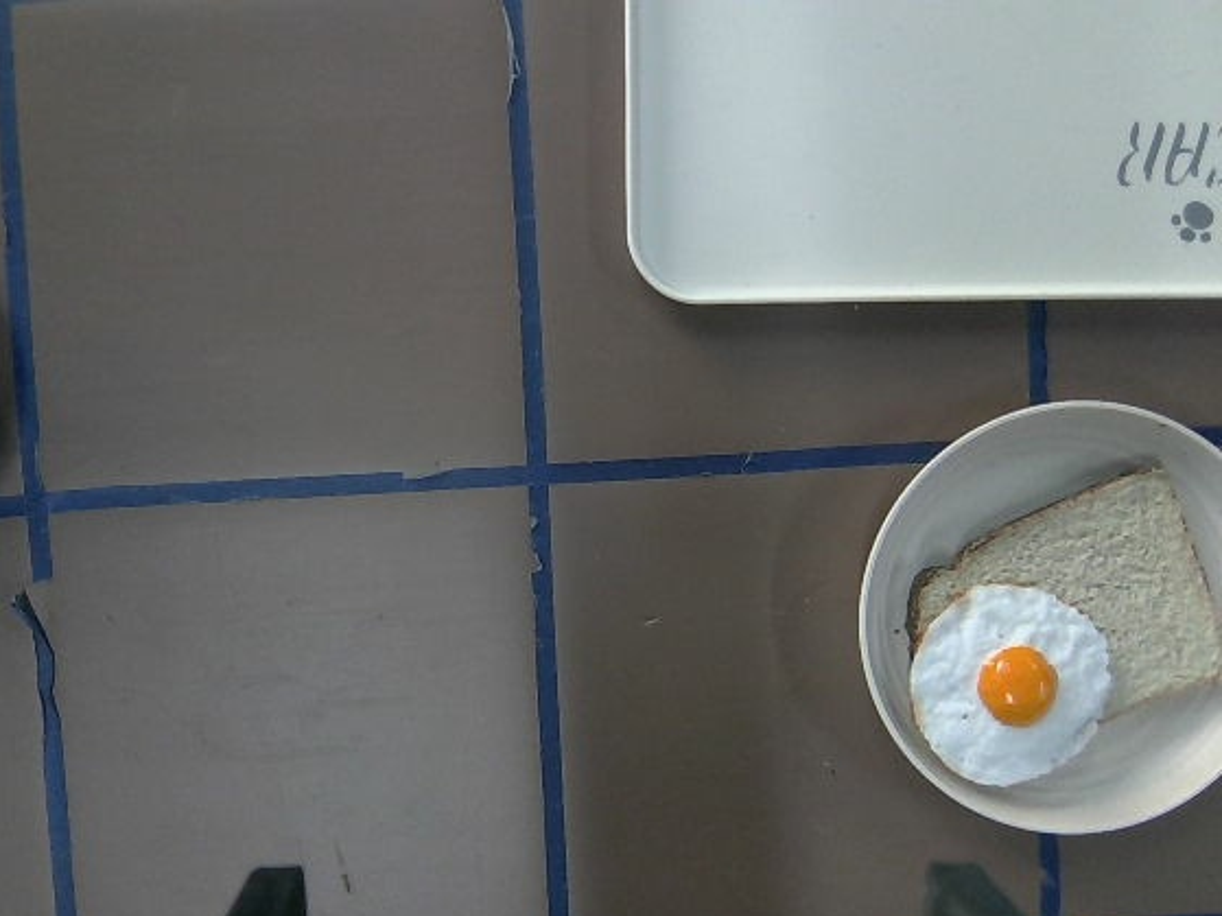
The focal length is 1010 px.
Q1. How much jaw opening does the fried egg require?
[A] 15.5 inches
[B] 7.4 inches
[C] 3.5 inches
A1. C

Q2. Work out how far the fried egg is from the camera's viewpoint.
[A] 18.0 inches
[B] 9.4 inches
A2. A

